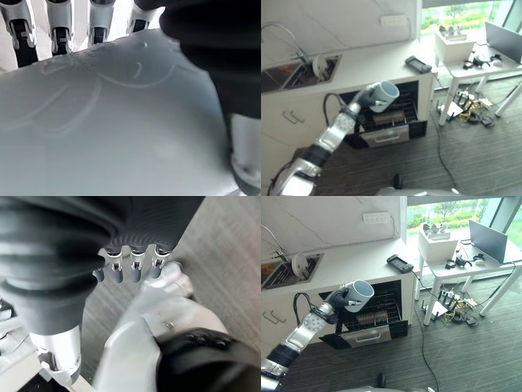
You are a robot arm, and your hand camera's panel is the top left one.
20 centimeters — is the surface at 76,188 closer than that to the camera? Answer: yep
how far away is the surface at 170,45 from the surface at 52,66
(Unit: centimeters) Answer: 5.2 centimeters
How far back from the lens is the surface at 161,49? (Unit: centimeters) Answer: 10.6 centimeters
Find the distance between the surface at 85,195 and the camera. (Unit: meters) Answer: 0.087 meters
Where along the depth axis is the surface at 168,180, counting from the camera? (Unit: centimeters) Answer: 9.5 centimeters
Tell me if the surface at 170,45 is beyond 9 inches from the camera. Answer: nope
